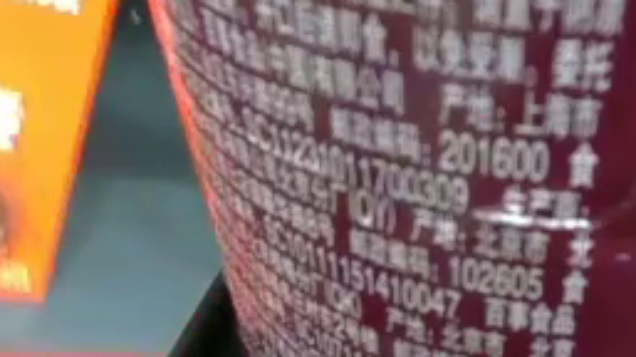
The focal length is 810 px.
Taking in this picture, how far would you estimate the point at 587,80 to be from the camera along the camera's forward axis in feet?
0.142

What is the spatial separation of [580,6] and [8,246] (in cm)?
35.2

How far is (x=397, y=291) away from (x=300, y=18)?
0.020 metres

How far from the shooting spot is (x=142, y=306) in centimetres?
39.7

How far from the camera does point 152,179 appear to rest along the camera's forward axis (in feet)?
1.536

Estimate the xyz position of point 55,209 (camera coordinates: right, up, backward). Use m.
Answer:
(-0.106, -0.014, -0.355)

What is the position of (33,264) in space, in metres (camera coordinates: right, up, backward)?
(-0.121, -0.038, -0.370)

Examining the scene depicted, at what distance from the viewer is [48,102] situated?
12.74 inches

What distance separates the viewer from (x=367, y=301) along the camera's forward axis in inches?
2.28

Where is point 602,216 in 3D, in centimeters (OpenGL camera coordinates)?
(1.7, -0.2, -4.8)

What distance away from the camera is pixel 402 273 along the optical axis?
0.055m

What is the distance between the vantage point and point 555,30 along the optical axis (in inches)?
1.67

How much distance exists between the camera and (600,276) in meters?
0.050

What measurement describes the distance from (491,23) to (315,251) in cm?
2.2

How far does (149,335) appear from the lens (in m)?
0.384
